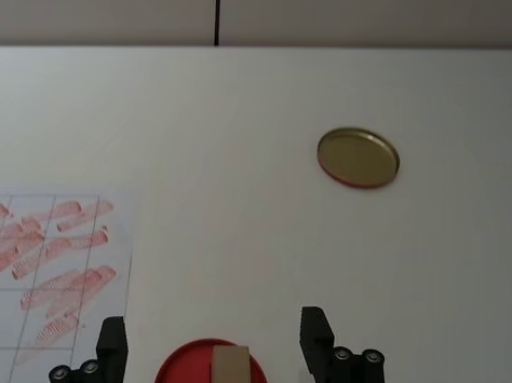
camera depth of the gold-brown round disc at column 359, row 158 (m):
0.340
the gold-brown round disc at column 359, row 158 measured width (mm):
65
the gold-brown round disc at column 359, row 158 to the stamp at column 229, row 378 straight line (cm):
21.1
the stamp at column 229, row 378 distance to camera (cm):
21.8
